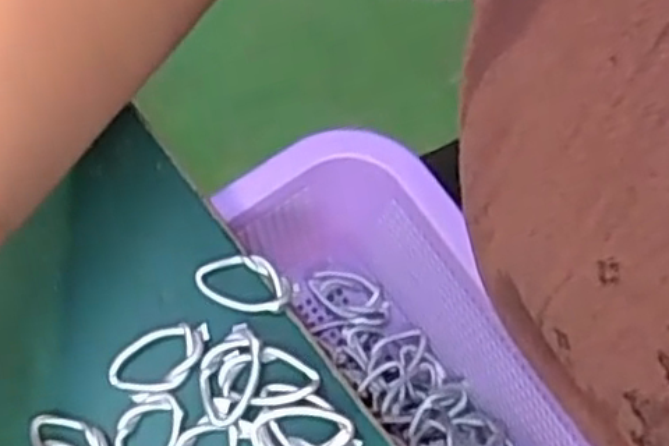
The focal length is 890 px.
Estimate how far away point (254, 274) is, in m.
0.291
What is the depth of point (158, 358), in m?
0.285
